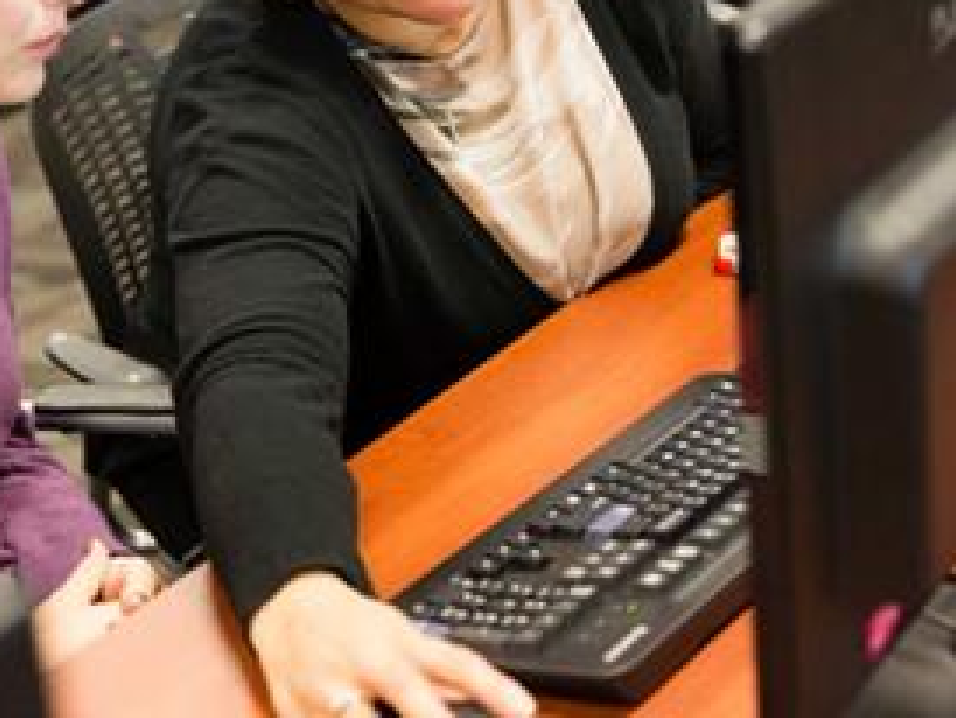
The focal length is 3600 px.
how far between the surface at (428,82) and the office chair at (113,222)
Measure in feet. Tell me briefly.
~1.4 ft
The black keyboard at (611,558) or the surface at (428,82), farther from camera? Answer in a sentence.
The surface at (428,82) is more distant.
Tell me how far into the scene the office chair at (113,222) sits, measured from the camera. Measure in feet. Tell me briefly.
Roughly 10.9 ft from the viewpoint.
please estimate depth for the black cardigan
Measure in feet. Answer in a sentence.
It's roughly 9.9 ft from the lens.
